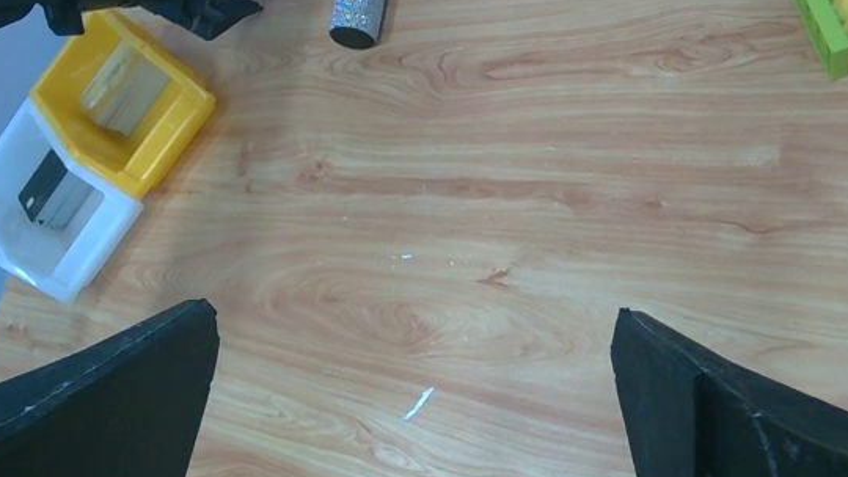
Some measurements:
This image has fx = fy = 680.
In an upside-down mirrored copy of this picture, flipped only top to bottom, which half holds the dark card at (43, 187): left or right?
Left.
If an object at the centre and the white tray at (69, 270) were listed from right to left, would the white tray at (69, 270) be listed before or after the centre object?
After.
